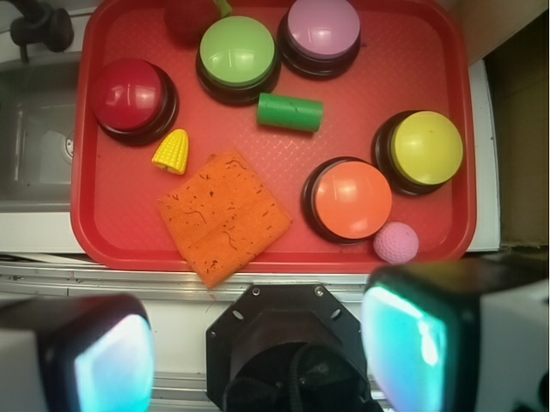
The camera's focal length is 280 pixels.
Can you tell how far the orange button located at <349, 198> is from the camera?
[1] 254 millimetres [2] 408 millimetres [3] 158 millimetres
1
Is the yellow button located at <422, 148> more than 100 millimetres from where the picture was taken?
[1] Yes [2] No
1
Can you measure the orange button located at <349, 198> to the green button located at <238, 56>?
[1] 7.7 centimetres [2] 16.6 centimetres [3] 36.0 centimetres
2
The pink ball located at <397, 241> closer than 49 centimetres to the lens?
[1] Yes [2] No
1
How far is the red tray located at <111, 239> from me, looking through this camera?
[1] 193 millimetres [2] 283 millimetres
2
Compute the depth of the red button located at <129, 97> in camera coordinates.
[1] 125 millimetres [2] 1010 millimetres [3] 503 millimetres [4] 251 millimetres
4
